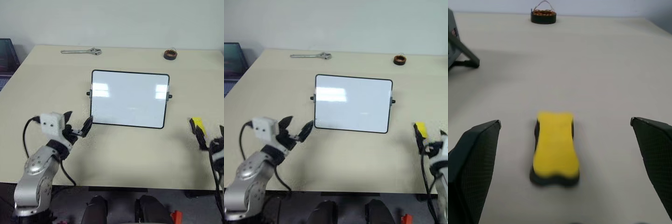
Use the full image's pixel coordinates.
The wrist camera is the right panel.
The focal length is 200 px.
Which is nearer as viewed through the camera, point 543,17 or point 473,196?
point 473,196

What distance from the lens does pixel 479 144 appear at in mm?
72

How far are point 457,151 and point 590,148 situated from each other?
0.135 meters

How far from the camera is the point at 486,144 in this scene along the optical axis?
80 millimetres

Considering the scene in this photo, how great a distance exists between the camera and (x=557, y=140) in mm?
171

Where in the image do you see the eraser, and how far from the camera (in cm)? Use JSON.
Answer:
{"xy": [556, 147], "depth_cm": 16.6}

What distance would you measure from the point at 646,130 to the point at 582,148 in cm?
9.6

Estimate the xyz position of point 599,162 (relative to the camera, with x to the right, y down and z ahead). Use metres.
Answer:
(0.033, 0.043, 0.171)

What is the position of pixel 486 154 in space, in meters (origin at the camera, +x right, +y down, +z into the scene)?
(-0.030, 0.017, 0.079)

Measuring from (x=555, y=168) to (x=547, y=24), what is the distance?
1.671 ft

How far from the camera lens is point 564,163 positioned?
154mm

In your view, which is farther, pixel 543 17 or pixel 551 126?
pixel 543 17

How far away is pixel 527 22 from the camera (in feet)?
1.842

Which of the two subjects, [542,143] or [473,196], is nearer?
[473,196]

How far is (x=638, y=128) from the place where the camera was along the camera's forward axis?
0.101 metres

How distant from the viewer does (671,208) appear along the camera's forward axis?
2.97 inches

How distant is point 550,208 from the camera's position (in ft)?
0.446

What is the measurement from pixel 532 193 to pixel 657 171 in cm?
9.1
